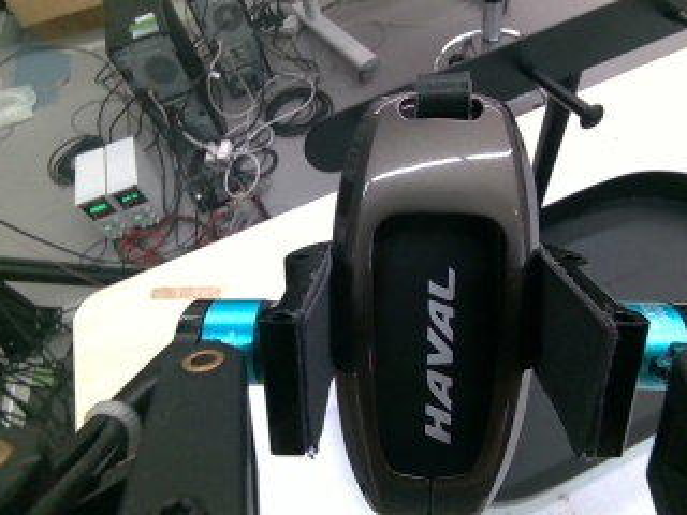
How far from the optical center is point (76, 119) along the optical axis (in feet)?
6.400

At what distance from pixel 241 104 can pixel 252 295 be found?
1.443 m

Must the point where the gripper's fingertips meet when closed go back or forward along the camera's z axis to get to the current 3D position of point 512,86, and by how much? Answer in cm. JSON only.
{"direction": "forward", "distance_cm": 6.4}

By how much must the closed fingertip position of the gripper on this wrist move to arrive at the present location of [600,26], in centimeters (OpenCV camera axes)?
(7.9, -9.7, 5.8)

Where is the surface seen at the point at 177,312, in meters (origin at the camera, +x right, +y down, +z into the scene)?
(-0.135, 0.045, 0.396)

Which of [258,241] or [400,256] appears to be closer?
[400,256]

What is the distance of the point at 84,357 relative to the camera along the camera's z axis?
391mm

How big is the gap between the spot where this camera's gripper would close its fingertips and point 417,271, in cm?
3.1

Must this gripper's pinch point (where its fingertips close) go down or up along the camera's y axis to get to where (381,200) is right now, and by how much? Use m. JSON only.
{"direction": "up", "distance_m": 0.017}

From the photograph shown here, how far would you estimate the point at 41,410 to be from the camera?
3.283ft

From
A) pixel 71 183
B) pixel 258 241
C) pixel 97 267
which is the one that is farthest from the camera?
pixel 71 183

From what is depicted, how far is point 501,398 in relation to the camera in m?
0.083

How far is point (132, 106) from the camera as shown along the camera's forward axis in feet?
6.217

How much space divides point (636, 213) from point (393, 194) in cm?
32.9

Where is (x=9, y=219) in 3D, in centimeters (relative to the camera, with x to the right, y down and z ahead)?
(-113.3, -12.9, 169.3)

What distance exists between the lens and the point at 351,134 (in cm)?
16.9

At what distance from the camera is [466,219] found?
0.079 metres

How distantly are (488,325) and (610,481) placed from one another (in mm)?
235

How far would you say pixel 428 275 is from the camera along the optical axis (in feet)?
0.267

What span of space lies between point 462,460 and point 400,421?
0.57 inches

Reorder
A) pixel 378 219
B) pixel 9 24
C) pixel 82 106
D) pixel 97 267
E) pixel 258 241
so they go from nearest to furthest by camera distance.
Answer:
pixel 378 219 → pixel 258 241 → pixel 97 267 → pixel 82 106 → pixel 9 24

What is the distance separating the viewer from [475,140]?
8.4 centimetres

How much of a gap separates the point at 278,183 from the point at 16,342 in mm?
759

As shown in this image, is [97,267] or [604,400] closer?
[604,400]

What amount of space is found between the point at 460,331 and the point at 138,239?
1.502 m

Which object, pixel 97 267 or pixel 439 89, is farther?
pixel 97 267

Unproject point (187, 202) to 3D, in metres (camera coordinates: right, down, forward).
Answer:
(-0.474, -0.169, 1.483)
